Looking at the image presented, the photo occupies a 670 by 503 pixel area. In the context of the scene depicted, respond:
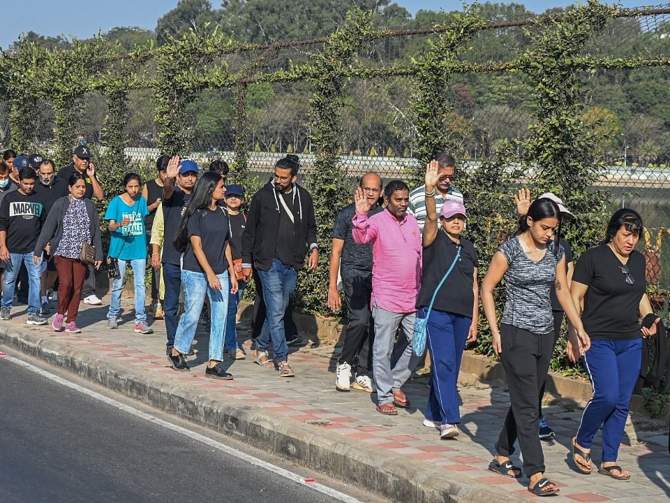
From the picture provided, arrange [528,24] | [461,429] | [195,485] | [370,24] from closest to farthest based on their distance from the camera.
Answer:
[195,485] < [461,429] < [528,24] < [370,24]

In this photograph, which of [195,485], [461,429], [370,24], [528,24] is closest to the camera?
[195,485]

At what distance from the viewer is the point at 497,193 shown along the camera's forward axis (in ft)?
34.6

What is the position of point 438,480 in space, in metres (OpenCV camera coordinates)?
(0.65, 1.43, 6.66)

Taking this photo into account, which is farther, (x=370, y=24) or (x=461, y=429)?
(x=370, y=24)

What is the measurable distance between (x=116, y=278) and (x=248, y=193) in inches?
84.5

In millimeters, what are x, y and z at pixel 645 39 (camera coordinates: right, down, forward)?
(2806, -1913, 9664)

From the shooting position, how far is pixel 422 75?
11132 millimetres

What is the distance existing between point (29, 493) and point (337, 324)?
6101mm

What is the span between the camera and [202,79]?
14.8 m

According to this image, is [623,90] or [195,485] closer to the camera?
[195,485]

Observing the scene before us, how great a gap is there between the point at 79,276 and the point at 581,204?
5858mm

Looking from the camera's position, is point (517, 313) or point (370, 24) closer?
point (517, 313)

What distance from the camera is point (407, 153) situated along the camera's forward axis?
11.5 meters

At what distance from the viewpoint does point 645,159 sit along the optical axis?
944 centimetres

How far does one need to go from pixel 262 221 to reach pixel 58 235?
10.3ft

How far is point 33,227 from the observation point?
13051mm

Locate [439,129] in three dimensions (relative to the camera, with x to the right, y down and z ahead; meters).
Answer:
(1.09, -1.27, 11.11)

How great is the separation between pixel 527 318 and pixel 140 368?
4.57 meters

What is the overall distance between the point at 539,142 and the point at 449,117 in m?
1.38

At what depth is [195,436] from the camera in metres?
8.40

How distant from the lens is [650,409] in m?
8.90

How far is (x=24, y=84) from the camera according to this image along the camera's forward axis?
19.2 metres
